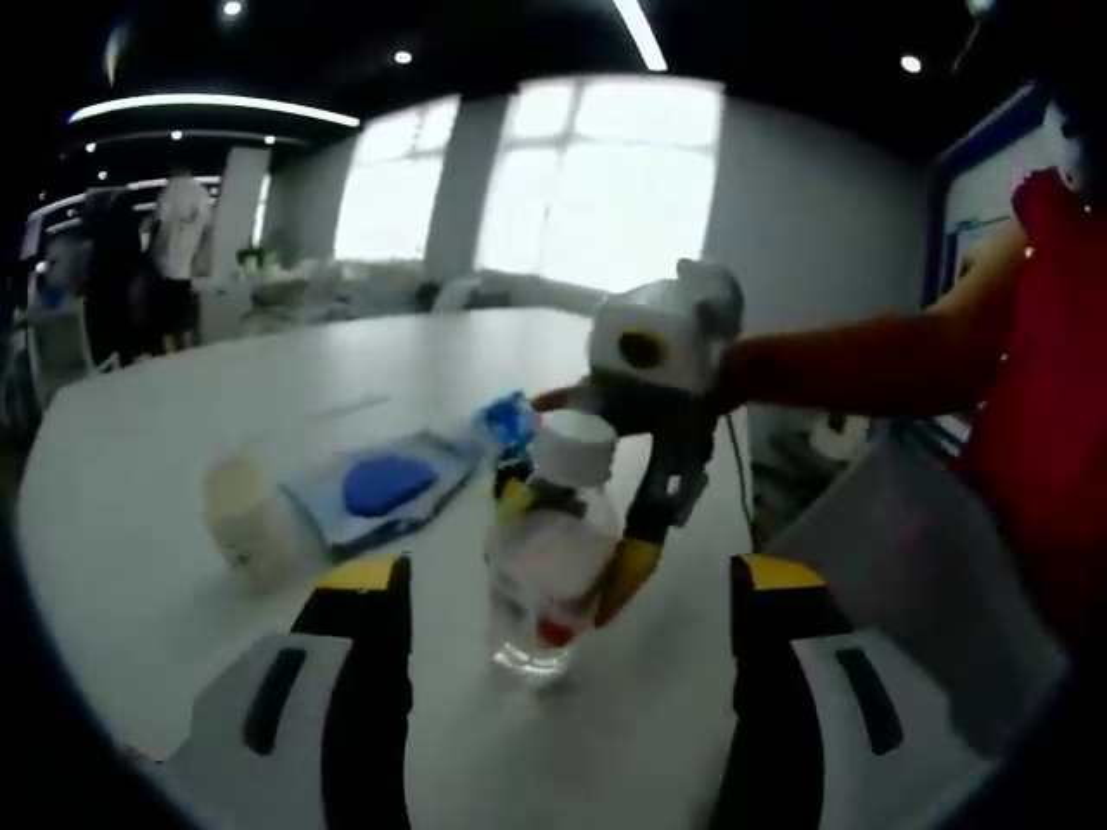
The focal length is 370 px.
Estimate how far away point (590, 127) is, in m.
2.178
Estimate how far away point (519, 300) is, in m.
2.788
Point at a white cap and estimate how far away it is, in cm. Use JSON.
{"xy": [575, 441], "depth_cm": 12.8}
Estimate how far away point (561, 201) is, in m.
2.443
